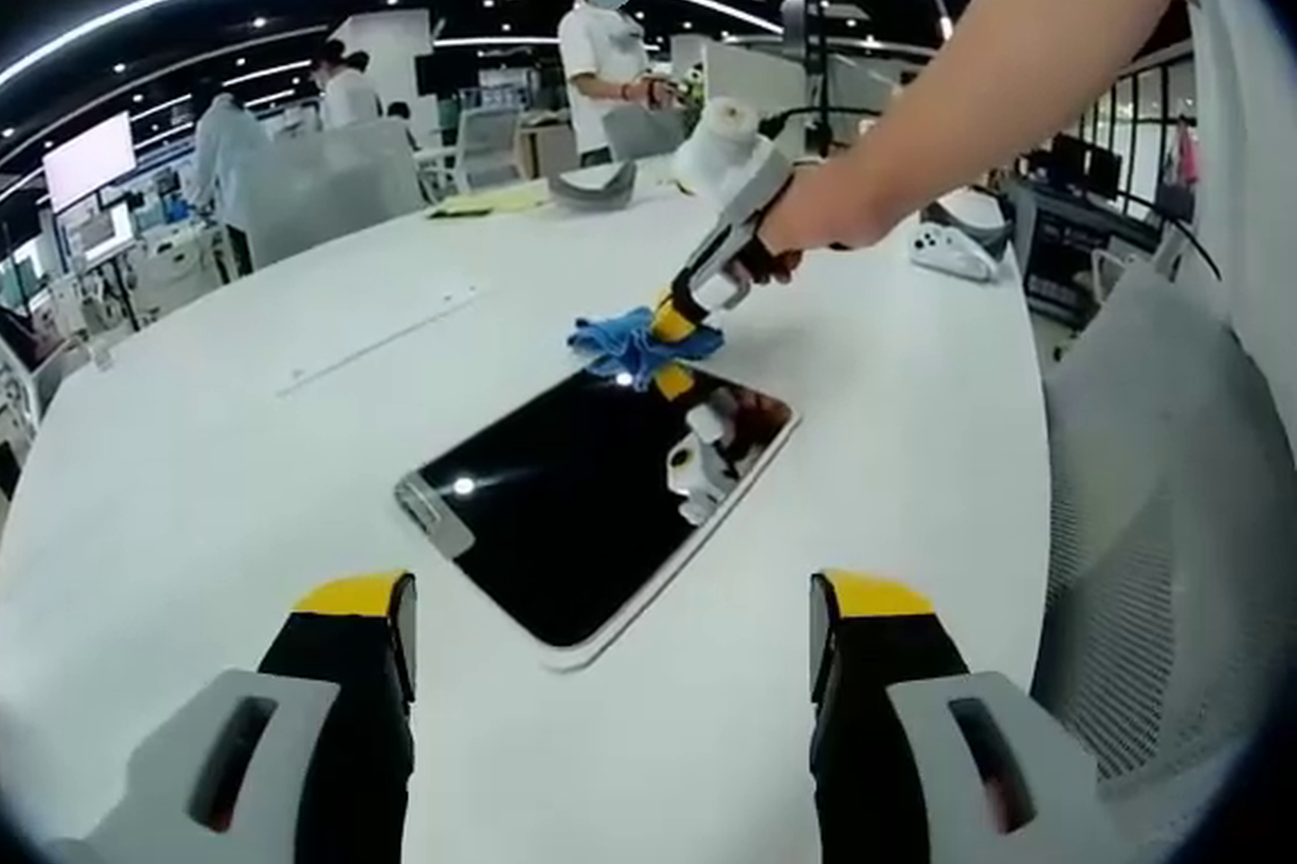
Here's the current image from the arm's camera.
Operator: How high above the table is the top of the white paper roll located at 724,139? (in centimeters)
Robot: 20.1 cm
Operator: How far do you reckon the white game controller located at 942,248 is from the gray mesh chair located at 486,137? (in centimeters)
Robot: 266.2 cm
